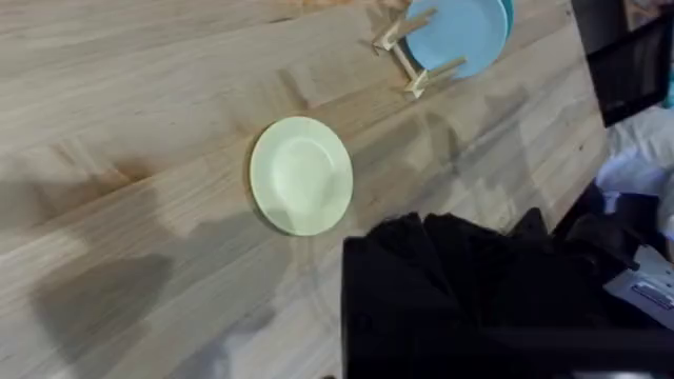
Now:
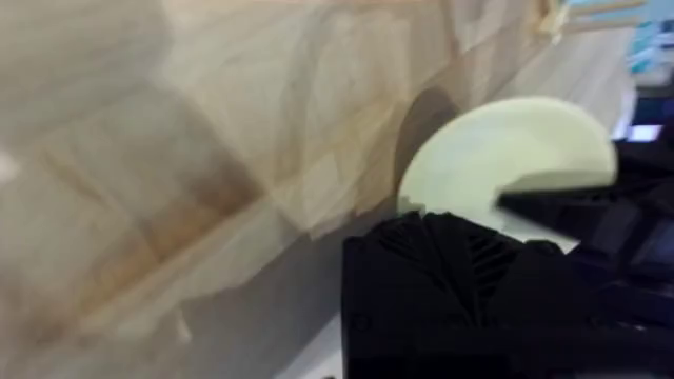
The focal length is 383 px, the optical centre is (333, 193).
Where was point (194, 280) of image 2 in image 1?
[117, 207]
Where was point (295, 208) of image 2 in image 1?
[178, 183]
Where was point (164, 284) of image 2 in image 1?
[102, 205]
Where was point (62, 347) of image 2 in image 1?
[55, 221]
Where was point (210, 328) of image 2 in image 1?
[126, 234]
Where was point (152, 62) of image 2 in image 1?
[98, 115]
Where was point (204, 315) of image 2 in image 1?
[123, 226]
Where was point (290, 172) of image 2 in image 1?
[173, 164]
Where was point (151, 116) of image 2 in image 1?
[97, 134]
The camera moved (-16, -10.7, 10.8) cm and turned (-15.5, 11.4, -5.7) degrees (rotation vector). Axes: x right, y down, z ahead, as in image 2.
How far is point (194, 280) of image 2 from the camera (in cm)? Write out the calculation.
Match in image 1: (117, 207)
Lens distortion: small
Without the rotation = (117, 207) rotated by (15.5, -11.4, 5.7) degrees = (-4, 65)
Shift in y = 65 - 280 = -215 px
Pixels from centre = 65 - 193 = -128 px
Depth = (focal length × move down - pixels from centre × move ahead) / shift = (383 × (-10.7) - (-128) × 10.8) / (-215) = (-4098.1 - (-1382.4)) / (-215) = -2715.7 / (-215) = 12.6 cm
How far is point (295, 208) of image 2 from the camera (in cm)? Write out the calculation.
Match in image 1: (178, 183)
Lens distortion: small
Without the rotation = (178, 183) rotated by (15.5, -11.4, 5.7) degrees = (76, 46)
Shift in x = 76 - 295 = -219 px
Pixels from centre = 76 - 333 = -257 px
Depth = (focal length × move right - pixels from centre × move ahead) / shift = (383 × (-16) - (-257) × 10.8) / (-219) = (-6128 - (-2775.6)) / (-219) = -3352.4 / (-219) = 15.3 cm
